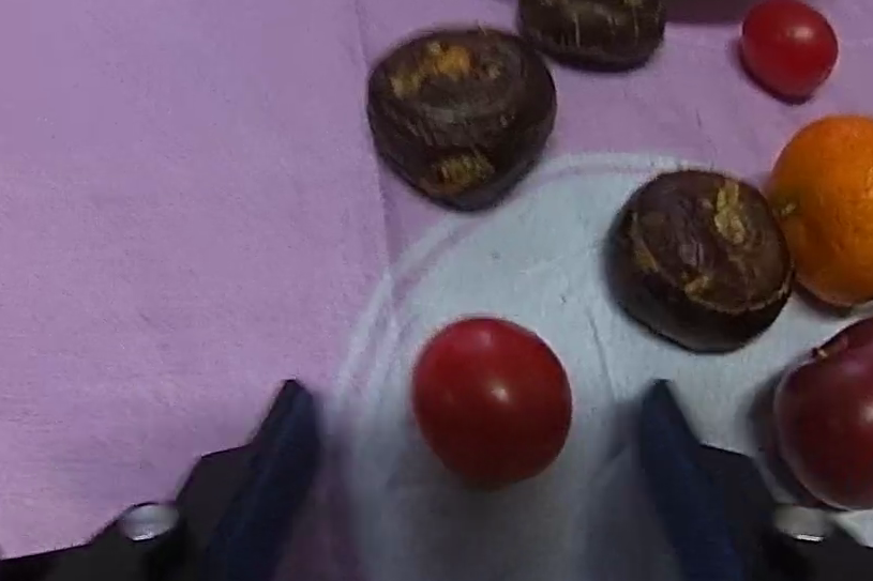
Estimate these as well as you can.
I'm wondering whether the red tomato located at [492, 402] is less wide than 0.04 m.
yep
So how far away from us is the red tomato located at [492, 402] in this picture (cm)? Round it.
~11 cm
